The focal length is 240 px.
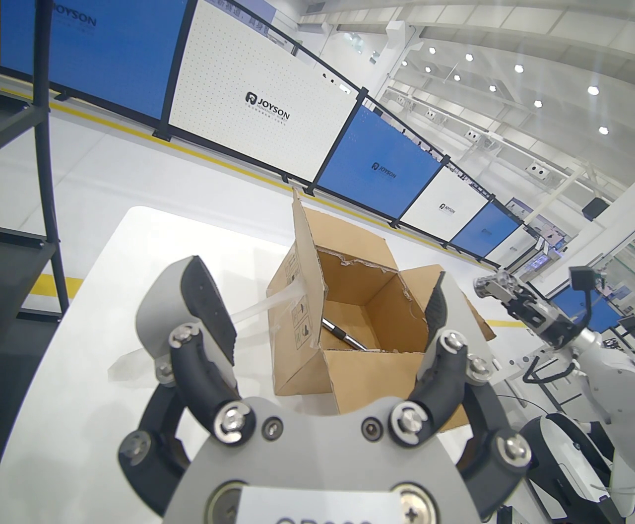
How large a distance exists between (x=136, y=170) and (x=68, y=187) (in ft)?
1.476

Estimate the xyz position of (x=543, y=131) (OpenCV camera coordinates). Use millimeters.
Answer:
(5965, -3546, 5915)

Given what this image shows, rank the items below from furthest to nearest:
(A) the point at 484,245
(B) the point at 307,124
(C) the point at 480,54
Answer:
1. (C) the point at 480,54
2. (A) the point at 484,245
3. (B) the point at 307,124

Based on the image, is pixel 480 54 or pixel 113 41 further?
pixel 480 54

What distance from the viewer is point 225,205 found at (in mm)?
1809

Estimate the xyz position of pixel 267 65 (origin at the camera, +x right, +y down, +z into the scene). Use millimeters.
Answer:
(-457, -1604, 1854)

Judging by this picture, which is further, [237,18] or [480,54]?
[480,54]

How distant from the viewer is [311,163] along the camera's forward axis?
2551mm

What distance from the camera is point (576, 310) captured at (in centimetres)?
502.4

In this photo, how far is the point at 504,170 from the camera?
6.192 m

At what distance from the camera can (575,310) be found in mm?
5034

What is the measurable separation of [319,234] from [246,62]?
81.84 inches

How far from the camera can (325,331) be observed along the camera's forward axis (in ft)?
1.824

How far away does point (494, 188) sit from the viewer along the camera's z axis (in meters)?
6.295

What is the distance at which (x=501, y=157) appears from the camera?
20.599 feet

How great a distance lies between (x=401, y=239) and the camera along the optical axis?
329.5 cm

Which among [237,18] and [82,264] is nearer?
[82,264]

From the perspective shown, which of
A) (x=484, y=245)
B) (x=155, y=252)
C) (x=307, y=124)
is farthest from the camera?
(x=484, y=245)

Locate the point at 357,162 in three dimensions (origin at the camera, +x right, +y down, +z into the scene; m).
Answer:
(0.397, -1.142, 2.674)

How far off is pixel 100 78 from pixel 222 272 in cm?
227.2

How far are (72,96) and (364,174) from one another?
109.13 inches

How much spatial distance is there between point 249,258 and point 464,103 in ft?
28.963

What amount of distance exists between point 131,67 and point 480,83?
27.782 feet
